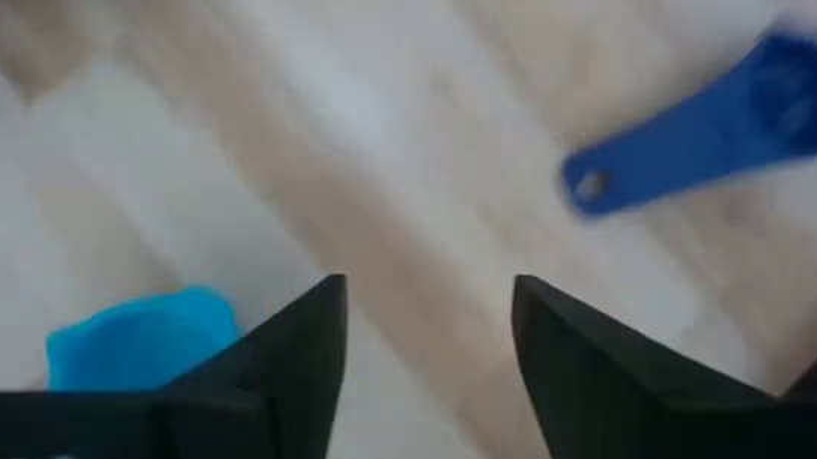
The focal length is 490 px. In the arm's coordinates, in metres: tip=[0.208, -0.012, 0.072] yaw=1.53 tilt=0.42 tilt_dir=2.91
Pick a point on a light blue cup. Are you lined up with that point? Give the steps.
Light blue cup: at (140, 339)
Spot straight below the gripper: (396, 273)
Gap right in the picture ~ -0.081 m
Gap up in the picture ~ -0.017 m
Picture right, in the arm's axes = (cos(yaw), sin(yaw)) = (cos(1.53), sin(1.53)) = (0.041, 0.999)
Picture up, in the arm's axes = (-sin(yaw), cos(yaw)) = (-0.999, 0.041)
Move = gap right * picture right + gap up * picture up = -0.081 * (0.041, 0.999) + (-0.017) * (-0.999, 0.041) = (0.014, -0.082) m
New position = tip + move = (0.208, -0.012) + (0.014, -0.082) = (0.222, -0.094) m
Distance to move = sqrt(0.014**2 + (-0.082)**2) = 0.083 m
Lined up (within 0.02 m)? 0.083 >= 0.02, so no
